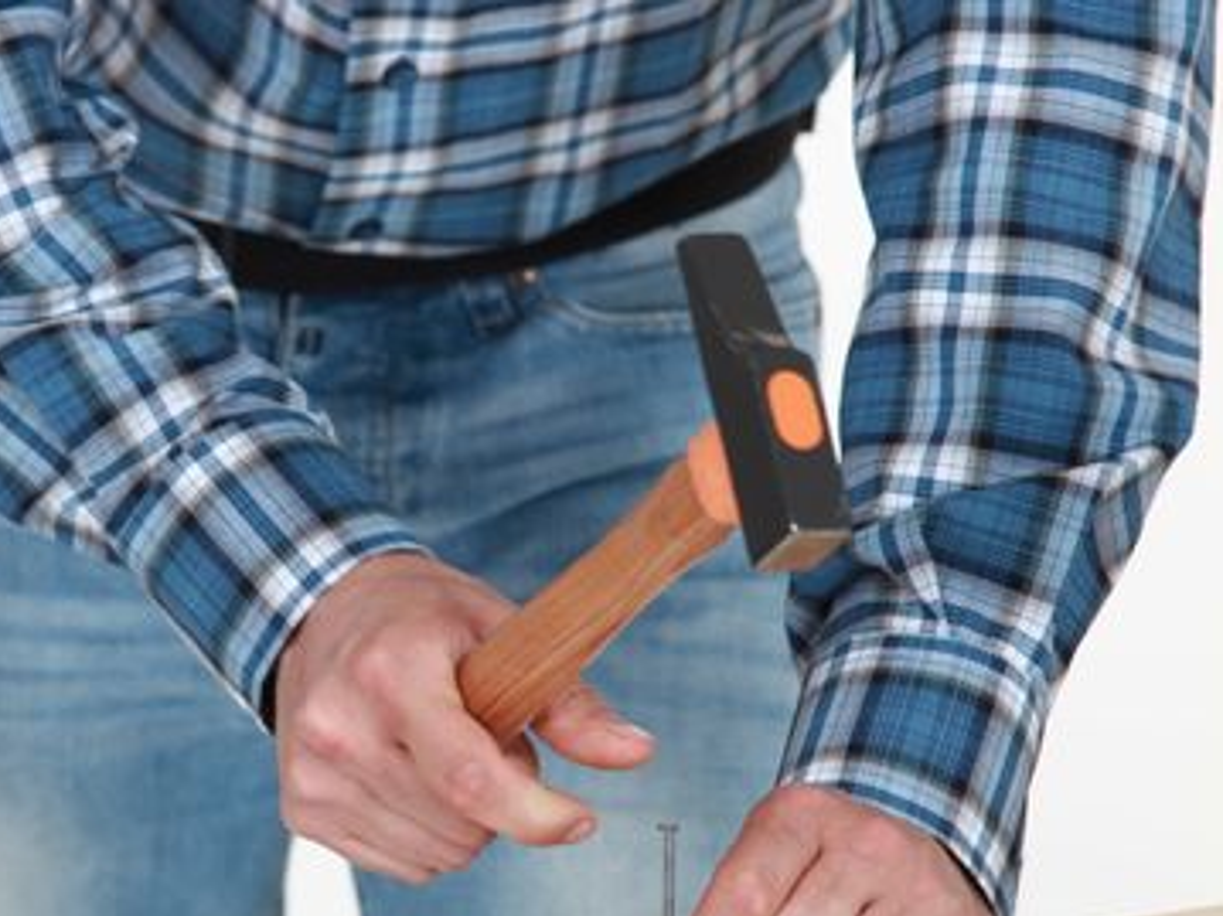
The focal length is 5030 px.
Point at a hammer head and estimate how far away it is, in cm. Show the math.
Location: (764, 410)
Edge pixels: (710, 236), (809, 566)
Span in the image = sqrt((809 - 710)^2 + (566 - 236)^2) = 345 px
True span: about 10.7 cm
Depth = focal length * true span / span in the image = 5030 * 10.7 / 345 = 156.0 cm
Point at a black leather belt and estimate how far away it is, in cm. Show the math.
Location: (553, 246)
Edge pixels: (240, 280), (812, 124)
Span in the image = sqrt((812 - 240)^2 + (280 - 124)^2) = 593 px
True span: about 25.1 cm
Depth = focal length * true span / span in the image = 5030 * 25.1 / 593 = 212.9 cm
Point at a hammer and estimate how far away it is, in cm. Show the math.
Location: (686, 498)
Edge pixels: (505, 740), (798, 349)
Span in the image = sqrt((798 - 505)^2 + (740 - 349)^2) = 489 px
True span: about 15.5 cm
Depth = focal length * true span / span in the image = 5030 * 15.5 / 489 = 159.4 cm
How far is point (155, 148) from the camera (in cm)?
209.4
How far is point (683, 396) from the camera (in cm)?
213.0
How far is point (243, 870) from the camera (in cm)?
225.0
